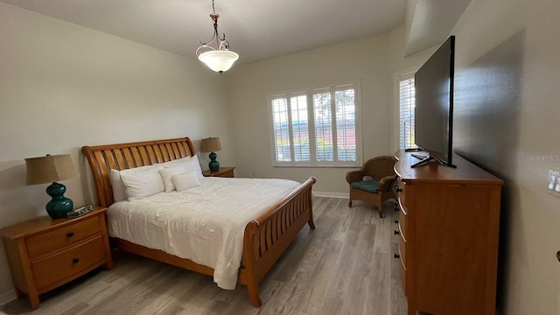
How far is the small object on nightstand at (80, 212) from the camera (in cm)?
240.1
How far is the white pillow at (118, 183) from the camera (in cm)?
280.3
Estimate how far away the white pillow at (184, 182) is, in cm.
307.6
